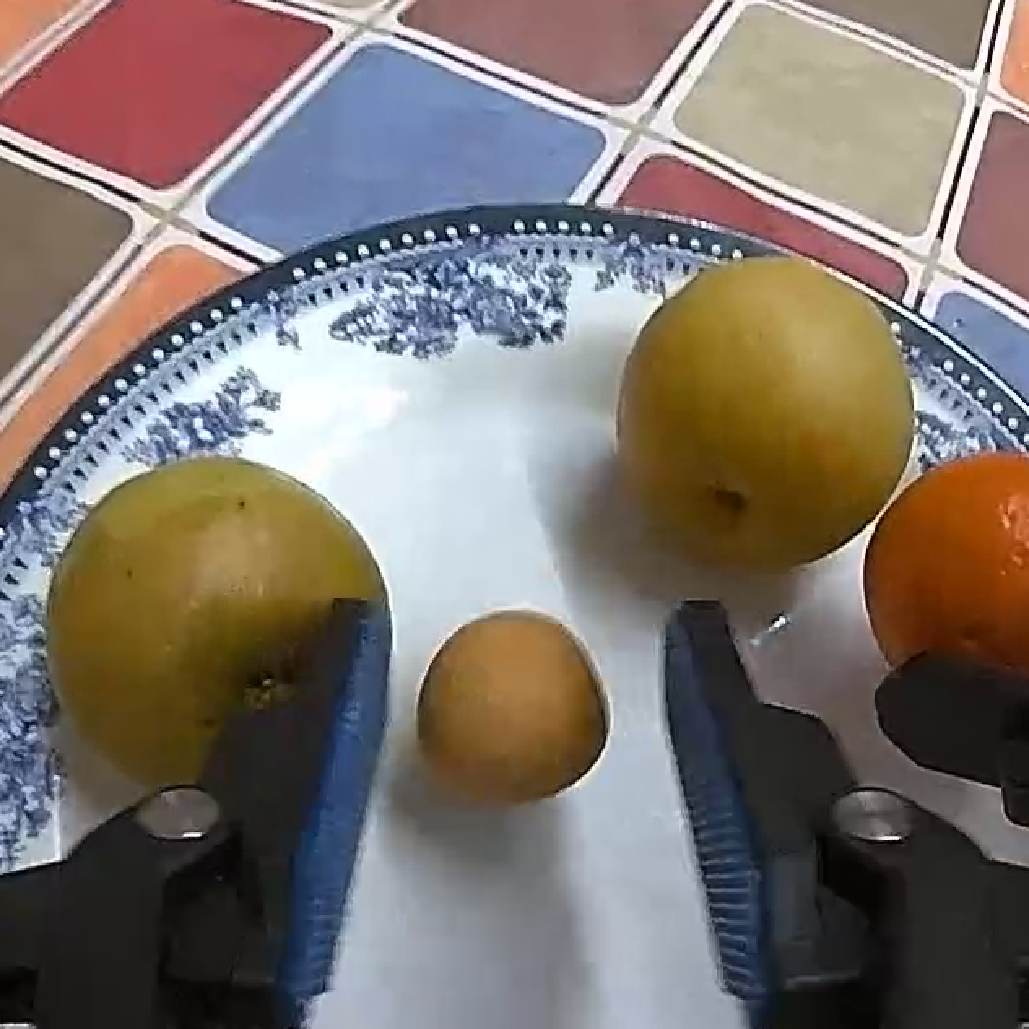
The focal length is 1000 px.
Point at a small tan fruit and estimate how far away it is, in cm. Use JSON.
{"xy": [514, 712], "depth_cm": 12.4}
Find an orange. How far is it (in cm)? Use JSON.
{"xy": [992, 551], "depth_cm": 12.9}
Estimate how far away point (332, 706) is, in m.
0.10
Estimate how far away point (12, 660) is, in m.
0.14
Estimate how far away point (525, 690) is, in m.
0.12
